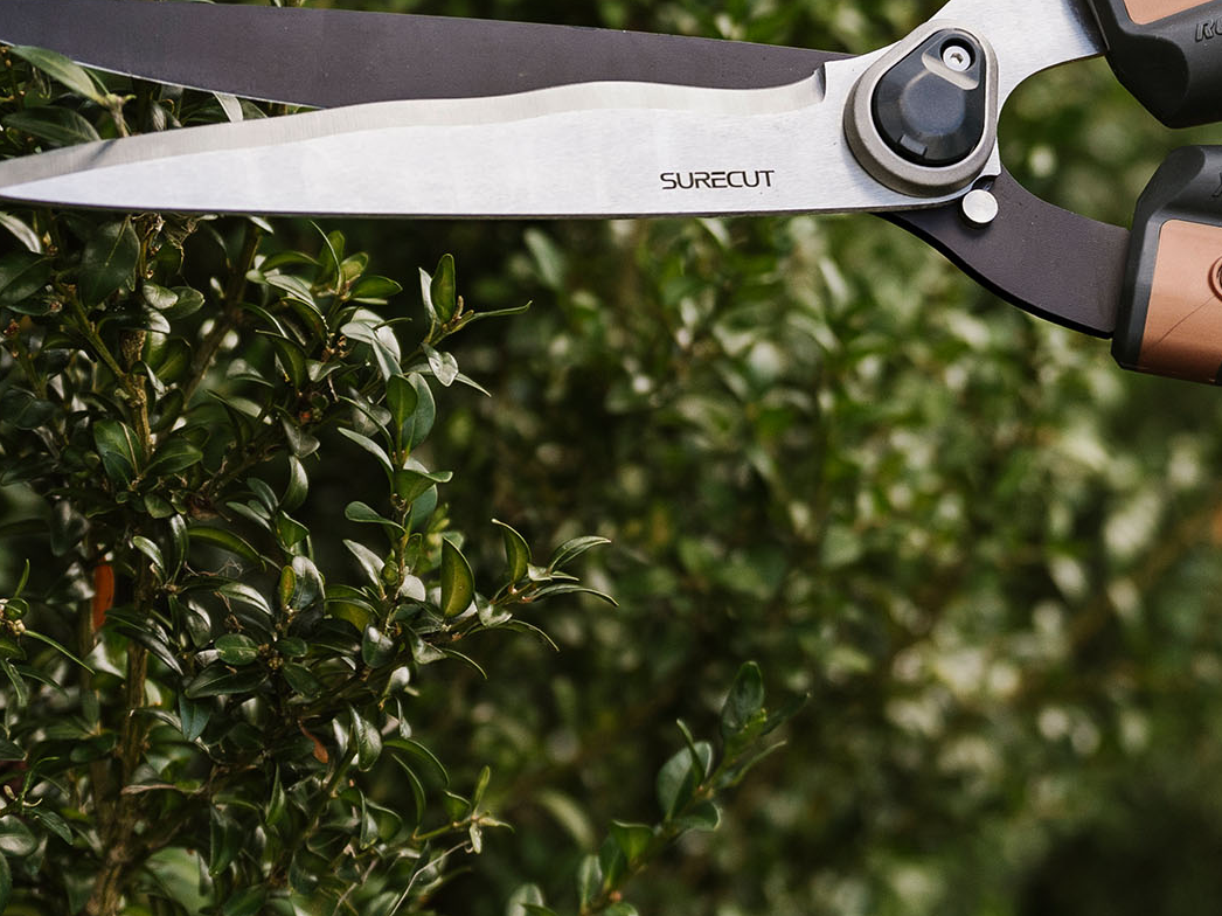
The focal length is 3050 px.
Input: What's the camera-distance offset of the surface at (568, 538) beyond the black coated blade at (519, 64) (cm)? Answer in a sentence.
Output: The difference in camera distance, the surface at (568, 538) minus the black coated blade at (519, 64), is 12.1 cm.
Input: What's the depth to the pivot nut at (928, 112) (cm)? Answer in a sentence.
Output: The distance between the lens and the pivot nut at (928, 112) is 75.0 cm.
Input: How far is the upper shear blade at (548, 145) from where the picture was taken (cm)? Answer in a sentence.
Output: The camera is separated from the upper shear blade at (548, 145) by 71.0 cm.
